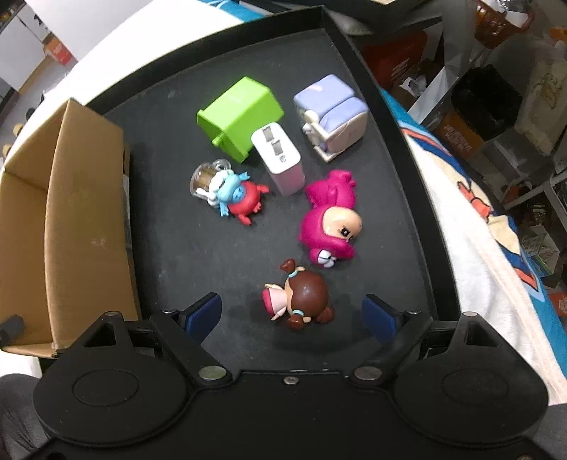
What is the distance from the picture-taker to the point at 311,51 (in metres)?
0.232

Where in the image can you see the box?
(53, 212)

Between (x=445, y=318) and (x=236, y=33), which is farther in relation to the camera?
(x=236, y=33)

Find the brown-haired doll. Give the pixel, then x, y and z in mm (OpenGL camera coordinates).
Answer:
(301,300), at (6, -41, -158)

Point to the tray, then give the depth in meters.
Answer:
[407,177], 0.183 meters

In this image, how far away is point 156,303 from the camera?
0.197 meters

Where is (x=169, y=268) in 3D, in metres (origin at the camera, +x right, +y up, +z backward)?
(-0.101, -0.029, -0.202)

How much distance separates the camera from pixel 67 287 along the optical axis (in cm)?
11.6

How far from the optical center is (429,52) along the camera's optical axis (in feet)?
1.625

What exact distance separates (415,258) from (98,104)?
1.289 ft

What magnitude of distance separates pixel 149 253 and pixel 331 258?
15.7 cm

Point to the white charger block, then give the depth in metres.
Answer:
[280,159], 0.164 metres

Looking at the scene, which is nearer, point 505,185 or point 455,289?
point 455,289

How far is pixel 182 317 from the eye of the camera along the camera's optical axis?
0.316ft

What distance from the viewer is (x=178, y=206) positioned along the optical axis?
0.214 meters

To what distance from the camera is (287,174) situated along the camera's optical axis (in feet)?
0.556

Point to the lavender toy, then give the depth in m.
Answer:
(333, 113), 0.169 m

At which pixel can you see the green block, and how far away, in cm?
(241,113), 17.2 cm

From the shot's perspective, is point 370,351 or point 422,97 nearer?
point 370,351

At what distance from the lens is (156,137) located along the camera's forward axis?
236 mm

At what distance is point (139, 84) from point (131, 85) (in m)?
0.011

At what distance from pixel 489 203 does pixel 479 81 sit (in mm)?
441

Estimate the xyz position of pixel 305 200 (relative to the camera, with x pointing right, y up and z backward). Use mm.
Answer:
(11, 25, -202)
